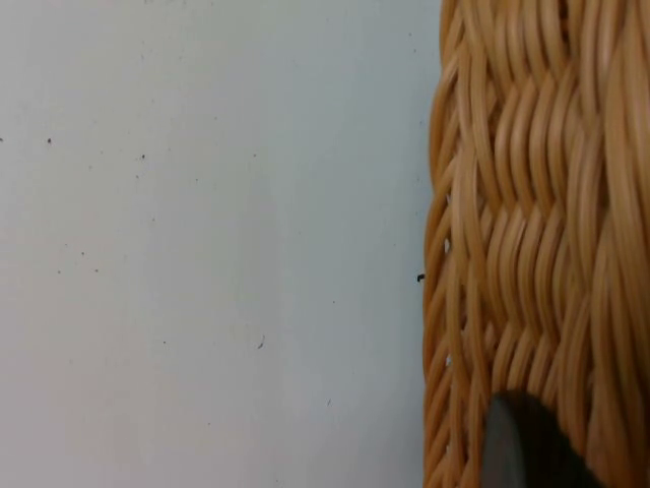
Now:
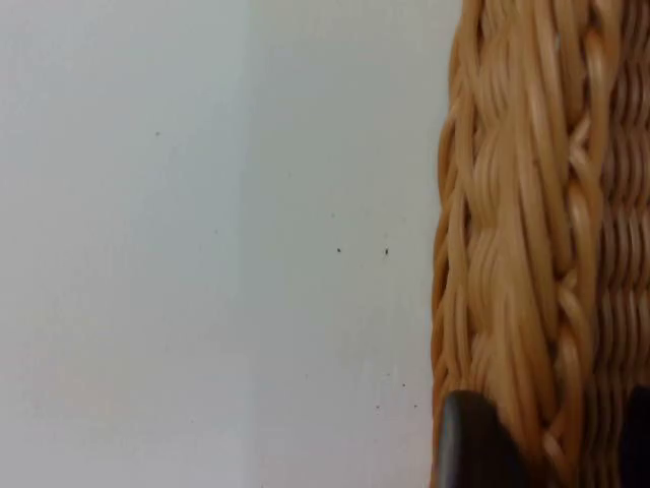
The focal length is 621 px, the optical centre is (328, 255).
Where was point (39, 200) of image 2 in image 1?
out of view
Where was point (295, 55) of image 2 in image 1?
out of view
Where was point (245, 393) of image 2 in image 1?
out of view
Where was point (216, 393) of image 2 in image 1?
out of view
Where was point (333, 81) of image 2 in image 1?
out of view
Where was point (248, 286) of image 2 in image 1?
out of view
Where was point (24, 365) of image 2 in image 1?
out of view
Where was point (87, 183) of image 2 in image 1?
out of view
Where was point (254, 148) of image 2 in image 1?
out of view
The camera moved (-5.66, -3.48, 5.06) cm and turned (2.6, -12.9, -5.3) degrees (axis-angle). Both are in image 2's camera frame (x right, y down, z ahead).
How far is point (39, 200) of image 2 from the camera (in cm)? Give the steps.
Match in image 1: out of view, so can't triangulate
Depth: about 14.2 cm
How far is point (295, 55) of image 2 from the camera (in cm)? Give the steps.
Match in image 1: out of view, so can't triangulate
Depth: about 16.5 cm
